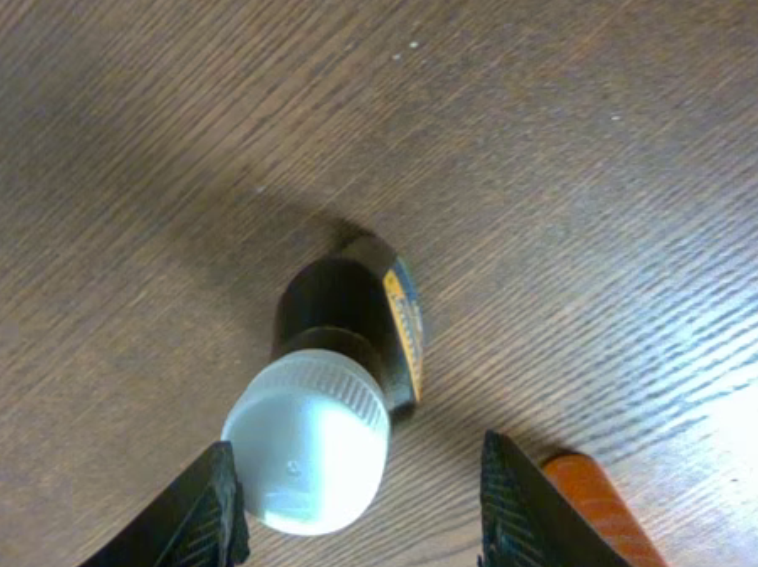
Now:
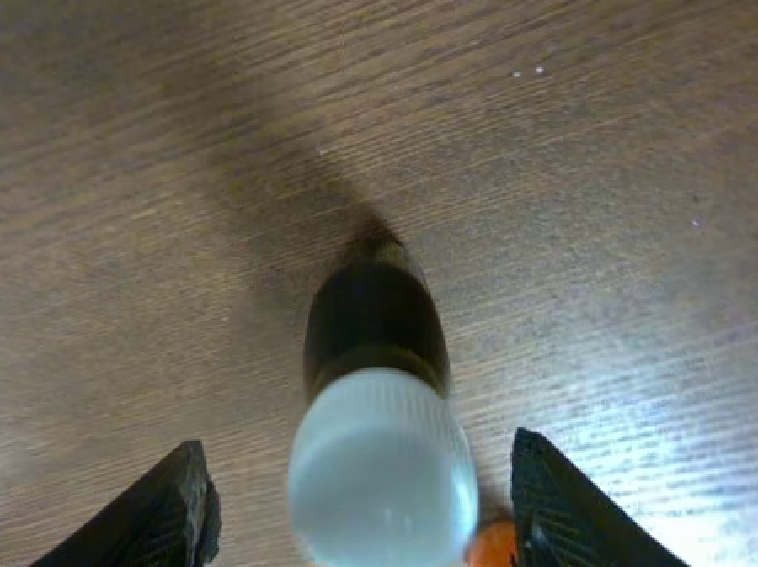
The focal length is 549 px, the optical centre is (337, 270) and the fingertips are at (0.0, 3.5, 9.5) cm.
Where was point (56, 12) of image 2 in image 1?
[14, 163]
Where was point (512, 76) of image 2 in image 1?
[393, 59]
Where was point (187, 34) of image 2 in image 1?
[118, 138]
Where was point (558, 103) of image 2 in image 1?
[442, 65]
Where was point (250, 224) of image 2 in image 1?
[227, 273]
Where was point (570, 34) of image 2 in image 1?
[428, 3]
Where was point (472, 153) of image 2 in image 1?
[387, 138]
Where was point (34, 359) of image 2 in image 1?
[99, 452]
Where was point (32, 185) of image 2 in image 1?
[47, 307]
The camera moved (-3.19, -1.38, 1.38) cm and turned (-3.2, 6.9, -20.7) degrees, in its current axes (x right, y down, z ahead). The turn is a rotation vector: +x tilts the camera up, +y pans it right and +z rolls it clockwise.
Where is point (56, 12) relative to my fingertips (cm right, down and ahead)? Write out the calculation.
Same point in image 1: (14, 163)
Lens distortion: small
With the camera's turn undone = (14, 163) rotated by (3.2, -6.9, 20.7) degrees = (-16, -10)
Disparity in x = -16 − 56 = -72 px
Pixels from centre = -16 − 337 = -353 px
Depth = (focal length × move right − pixels from centre × move ahead) ÷ disparity = (549 × (-3.19) − (-353) × 1.38) ÷ (-72) = (-1751.31 − (-487.14)) ÷ (-72) = -1264.17 ÷ (-72) = 17.6 cm
Right of the camera ≈ -9.2 cm
Down from the camera ≈ -8.3 cm
Offset = (right, down, depth) − fingertips = (-9.2, -8.3, 17.6) − (0.0, 3.5, 9.5) = (-9.2, -11.8, 8.1) cm
Between the fingers? no
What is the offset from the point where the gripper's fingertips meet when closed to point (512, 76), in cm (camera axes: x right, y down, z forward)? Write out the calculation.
Same point in image 1: (393, 59)
Lens distortion: small
With the camera's turn undone = (393, 59) rotated by (3.2, -6.9, 20.7) degrees = (406, 49)
Disparity in x = 406 − 512 = -106 px
Pixels from centre = 406 − 337 = 69 px
Depth = (focal length × move right − pixels from centre × move ahead) ÷ disparity = (549 × (-3.19) − 69 × 1.38) ÷ (-106) = (-1751.31 − 95.22) ÷ (-106) = -1846.53 ÷ (-106) = 17.4 cm
Right of the camera = (x − centre x) × depth ÷ focal length = (512 − 337) × 17.4 ÷ 549 = 5.5 cm
Down from the camera = (y − centre y) × depth ÷ focal length = (76 − 270) × 17.4 ÷ 549 = -6.1 cm
Offset = (right, down, depth) − fingertips = (5.5, -6.1, 17.4) − (0.0, 3.5, 9.5) = (5.5, -9.6, 7.9) cm
Between the fingers? no
